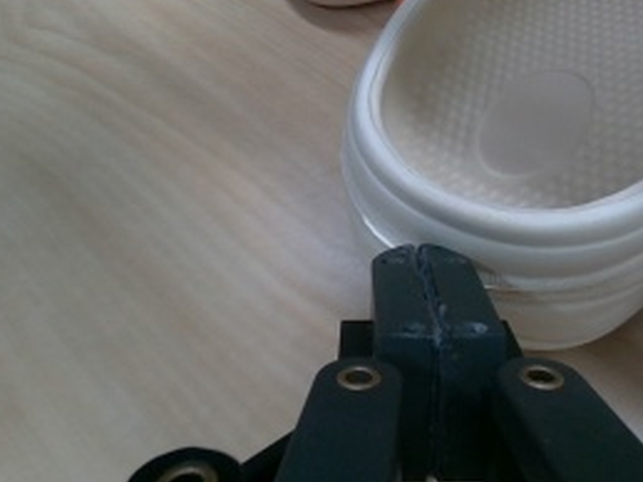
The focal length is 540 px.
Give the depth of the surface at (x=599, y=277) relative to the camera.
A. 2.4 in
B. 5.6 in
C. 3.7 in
C
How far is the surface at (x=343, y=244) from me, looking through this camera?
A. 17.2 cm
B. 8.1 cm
A
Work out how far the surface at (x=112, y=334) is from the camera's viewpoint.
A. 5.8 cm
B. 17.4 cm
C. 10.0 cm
B
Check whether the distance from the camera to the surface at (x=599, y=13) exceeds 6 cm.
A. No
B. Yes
B
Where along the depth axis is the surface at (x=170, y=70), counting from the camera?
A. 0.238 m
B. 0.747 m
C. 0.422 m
A
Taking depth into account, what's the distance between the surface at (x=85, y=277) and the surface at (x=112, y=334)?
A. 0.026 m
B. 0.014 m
A
